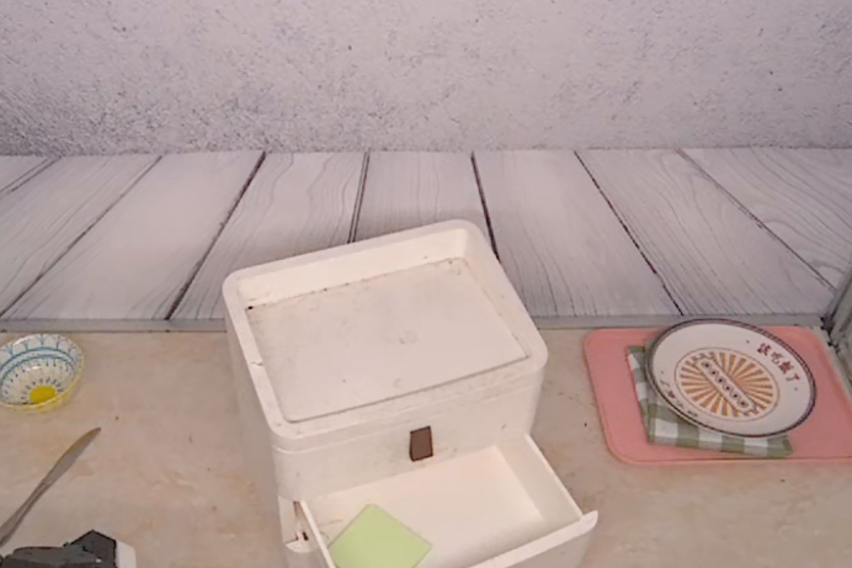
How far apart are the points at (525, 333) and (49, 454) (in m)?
0.59
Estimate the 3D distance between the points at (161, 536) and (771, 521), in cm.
68.2
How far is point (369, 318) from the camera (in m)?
0.92
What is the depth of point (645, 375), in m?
1.15
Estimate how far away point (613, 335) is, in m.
1.23
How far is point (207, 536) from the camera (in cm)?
103.6
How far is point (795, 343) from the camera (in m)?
1.19
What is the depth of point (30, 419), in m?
1.13
